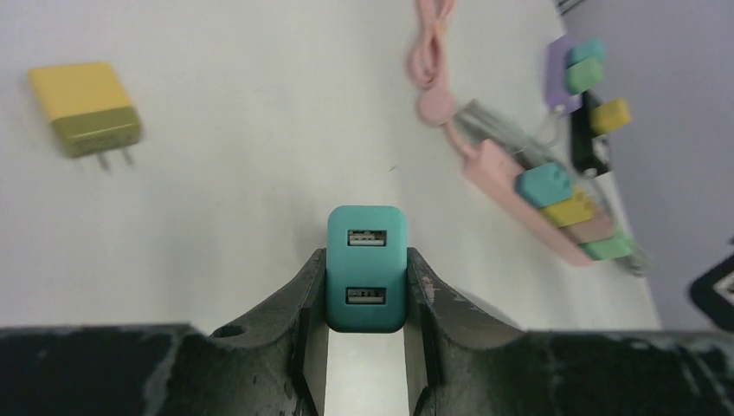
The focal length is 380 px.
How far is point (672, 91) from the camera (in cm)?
65.2
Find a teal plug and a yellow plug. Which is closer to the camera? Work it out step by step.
Teal plug: pixel (368, 229), depth ≈ 11.6 cm
Yellow plug: pixel (80, 91), depth ≈ 20.5 cm
Compare the depths: 11.6 < 20.5
Closer to the camera: teal plug
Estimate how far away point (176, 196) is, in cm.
24.3
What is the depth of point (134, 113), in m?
0.220
